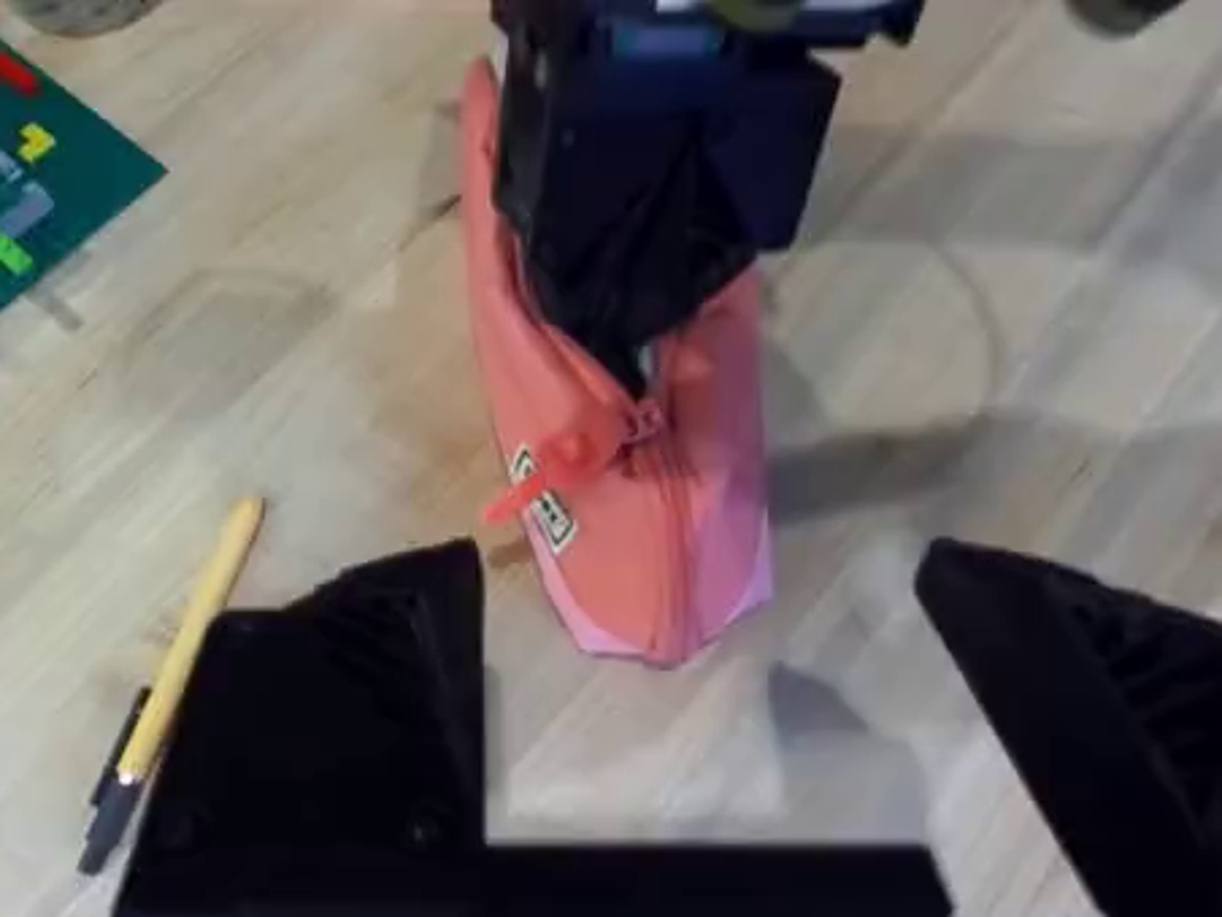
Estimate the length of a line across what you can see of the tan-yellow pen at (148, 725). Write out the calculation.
Physical size ~ 14.2 cm
Opposite edges: (82, 872), (250, 500)
Size in the image = sqrt((250 - 82)**2 + (872 - 500)**2) = 408 px
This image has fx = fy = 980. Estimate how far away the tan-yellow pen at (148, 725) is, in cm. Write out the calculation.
Distance = focal length * physical size / size in the image = 980 * 14.2 / 408 = 34.1 cm
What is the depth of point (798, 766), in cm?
34.6
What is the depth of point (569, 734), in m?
0.352
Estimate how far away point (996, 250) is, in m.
0.423
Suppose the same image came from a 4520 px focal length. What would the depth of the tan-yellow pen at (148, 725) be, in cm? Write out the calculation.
Distance = focal length * physical size / size in the image = 4520 * 14.2 / 408 = 157.3 cm
